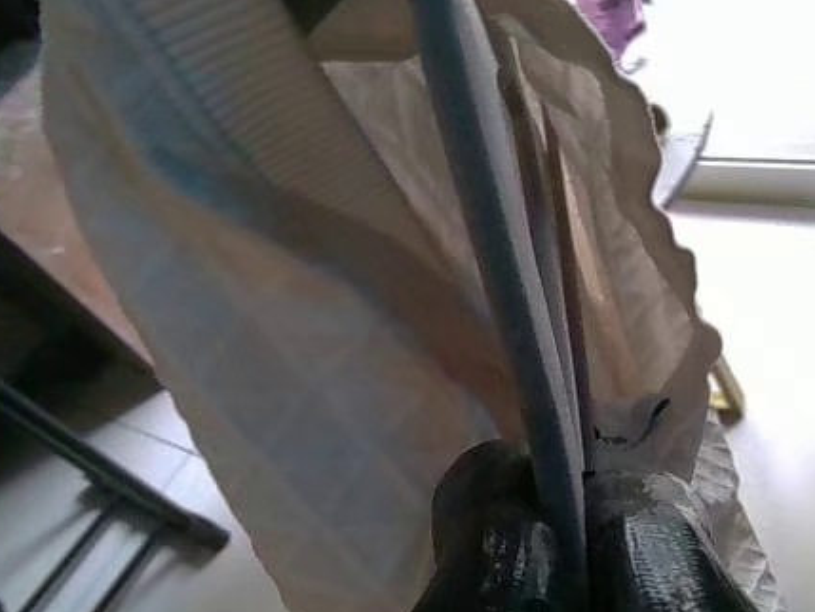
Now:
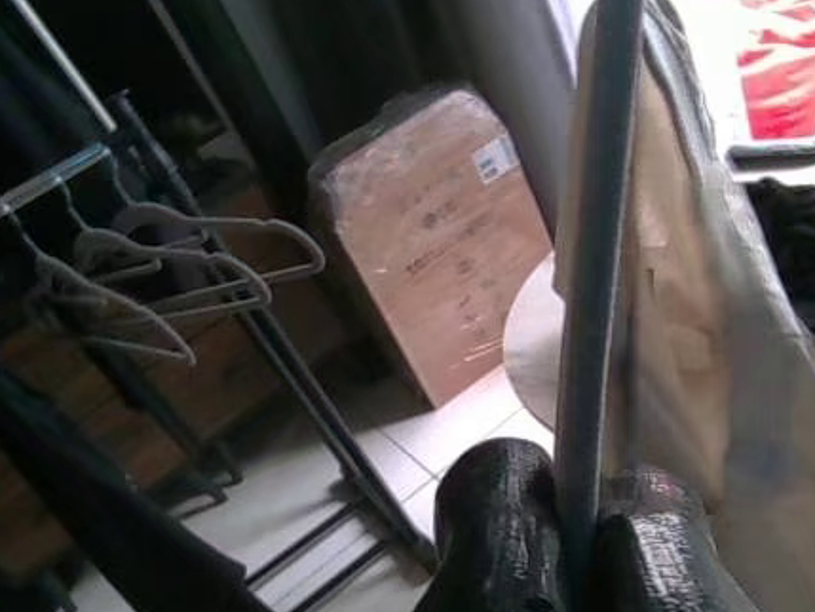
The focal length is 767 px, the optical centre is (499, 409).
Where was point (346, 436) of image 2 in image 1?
[75, 441]
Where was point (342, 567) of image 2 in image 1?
[117, 574]
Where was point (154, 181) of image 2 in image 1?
out of view
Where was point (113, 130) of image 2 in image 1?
out of view
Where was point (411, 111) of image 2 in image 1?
[29, 62]
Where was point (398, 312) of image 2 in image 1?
[92, 292]
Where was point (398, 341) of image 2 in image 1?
[103, 322]
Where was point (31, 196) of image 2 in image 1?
out of view
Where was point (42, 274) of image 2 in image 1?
out of view
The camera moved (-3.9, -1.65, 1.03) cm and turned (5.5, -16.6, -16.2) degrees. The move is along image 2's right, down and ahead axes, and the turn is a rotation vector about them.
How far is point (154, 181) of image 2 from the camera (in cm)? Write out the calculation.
In image 1: out of view, so can't triangulate
Depth ≈ 89.2 cm
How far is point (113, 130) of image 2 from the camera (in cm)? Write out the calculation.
In image 1: out of view, so can't triangulate
Depth ≈ 86.1 cm
